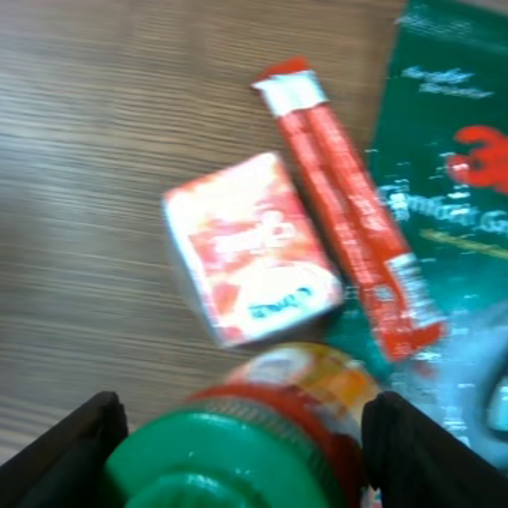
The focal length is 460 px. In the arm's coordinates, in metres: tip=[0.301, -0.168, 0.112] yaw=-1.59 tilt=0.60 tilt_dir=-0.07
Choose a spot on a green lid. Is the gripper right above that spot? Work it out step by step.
Green lid: at (203, 459)
Where the gripper would land: (247, 417)
Gap right in the image ≈ -0.007 m
Gap up in the image ≈ -0.001 m
Image right, in the arm's axes = (cos(yaw), sin(yaw)) = (cos(-1.59), sin(-1.59)) = (-0.019, -1.000)
Image up, in the arm's axes = (-sin(yaw), cos(yaw)) = (1.000, -0.019)
Move = gap right * image right + gap up * image up = -0.007 * (-0.019, -1.000) + (-0.001) * (1.000, -0.019) = (-0.001, 0.007) m
Goal = tip + move = (0.301, -0.168) + (-0.001, 0.007) = (0.300, -0.161) m
Length of the move = sqrt((-0.001)^2 + 0.007^2) = 0.007 m
Lined up (within 0.02 m)? 0.007 < 0.02, so yes
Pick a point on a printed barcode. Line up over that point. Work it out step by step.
Printed barcode: at (401, 265)
Where the gripper would land: (247, 417)
Gap right in the image ≈ 0.069 m
Gap up in the image ≈ 0.045 m
Image right, in the arm's axes = (cos(yaw), sin(yaw)) = (cos(-1.59), sin(-1.59)) = (-0.019, -1.000)
Image up, in the arm's axes = (-sin(yaw), cos(yaw)) = (1.000, -0.019)
Move = gap right * image right + gap up * image up = 0.069 * (-0.019, -1.000) + 0.045 * (1.000, -0.019) = (0.044, -0.070) m
Goal = tip + move = (0.301, -0.168) + (0.044, -0.070) = (0.345, -0.238) m
Length of the move = sqrt(0.044^2 + (-0.070)^2) = 0.083 m
Already lined up (within 0.02 m)? 0.083 >= 0.02, so no
